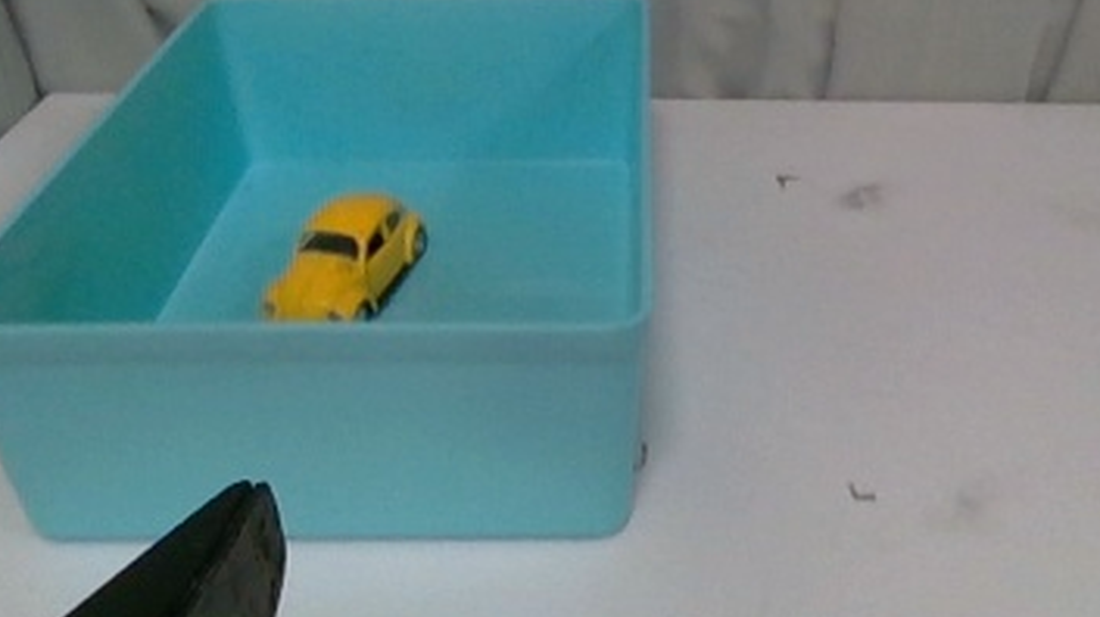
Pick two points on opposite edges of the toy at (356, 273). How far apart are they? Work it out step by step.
Actual size ~ 4.5 cm
Endpoints: (301, 240), (389, 293)
Size in the image = sqrt((389 - 301)**2 + (293 - 240)**2) = 103 px
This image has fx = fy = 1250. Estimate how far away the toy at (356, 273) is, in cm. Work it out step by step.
Distance from the camera = focal length * actual size / size in the image = 1250 * 4.5 / 103 = 54.6 cm
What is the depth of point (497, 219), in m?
0.65
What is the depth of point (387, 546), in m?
0.45
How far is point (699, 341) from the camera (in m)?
0.57
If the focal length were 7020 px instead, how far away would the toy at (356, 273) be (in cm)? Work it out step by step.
Distance from the camera = focal length * actual size / size in the image = 7020 * 4.5 / 103 = 306.7 cm
